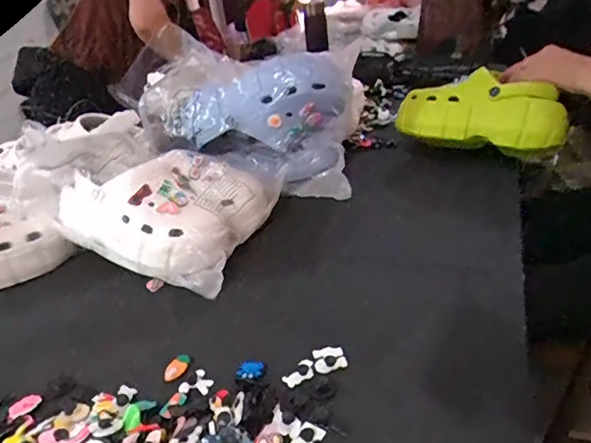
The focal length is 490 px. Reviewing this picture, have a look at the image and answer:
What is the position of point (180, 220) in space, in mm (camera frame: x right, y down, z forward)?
(-140, -1, 594)

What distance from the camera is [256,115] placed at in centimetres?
74.0

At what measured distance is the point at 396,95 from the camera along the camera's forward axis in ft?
4.177

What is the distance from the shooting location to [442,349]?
4.047ft

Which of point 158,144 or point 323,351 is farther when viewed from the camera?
point 158,144

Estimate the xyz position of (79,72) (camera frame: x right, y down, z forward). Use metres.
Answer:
(-0.631, -0.437, 1.420)

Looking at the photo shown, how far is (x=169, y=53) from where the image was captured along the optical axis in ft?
4.308

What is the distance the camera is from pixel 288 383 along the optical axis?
456 millimetres

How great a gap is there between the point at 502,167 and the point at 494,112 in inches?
5.55

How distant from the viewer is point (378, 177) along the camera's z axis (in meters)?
1.008

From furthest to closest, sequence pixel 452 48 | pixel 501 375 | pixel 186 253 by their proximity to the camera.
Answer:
pixel 452 48 → pixel 501 375 → pixel 186 253

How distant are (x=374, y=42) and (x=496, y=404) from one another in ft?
4.984

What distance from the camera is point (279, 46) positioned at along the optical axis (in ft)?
6.960

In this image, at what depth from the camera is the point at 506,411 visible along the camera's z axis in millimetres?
1222

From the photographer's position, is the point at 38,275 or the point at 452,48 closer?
the point at 38,275

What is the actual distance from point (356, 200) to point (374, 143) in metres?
0.160

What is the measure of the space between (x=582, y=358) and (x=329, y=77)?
2.636 feet

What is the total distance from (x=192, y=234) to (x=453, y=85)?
494 mm

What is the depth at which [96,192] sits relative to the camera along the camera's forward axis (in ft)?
2.064

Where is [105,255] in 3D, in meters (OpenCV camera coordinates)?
(-0.246, 0.044, 0.628)

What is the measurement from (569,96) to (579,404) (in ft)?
2.504

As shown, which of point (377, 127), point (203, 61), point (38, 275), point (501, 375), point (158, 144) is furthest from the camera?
point (501, 375)

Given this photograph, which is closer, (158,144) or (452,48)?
(158,144)
